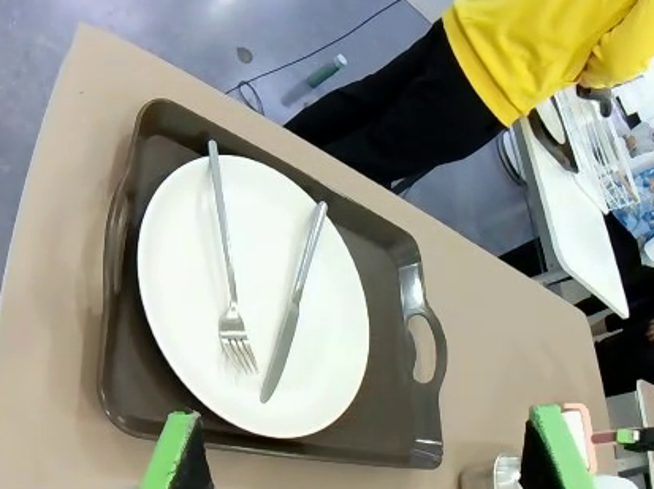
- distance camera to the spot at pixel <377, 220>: 65.8 centimetres
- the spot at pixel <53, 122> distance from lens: 41.8 centimetres
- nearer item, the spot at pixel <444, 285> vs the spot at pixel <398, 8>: The spot at pixel <444, 285>
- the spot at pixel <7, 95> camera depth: 120.0 centimetres
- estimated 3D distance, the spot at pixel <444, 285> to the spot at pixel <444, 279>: 1.1 centimetres
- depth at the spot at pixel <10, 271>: 35.3 centimetres
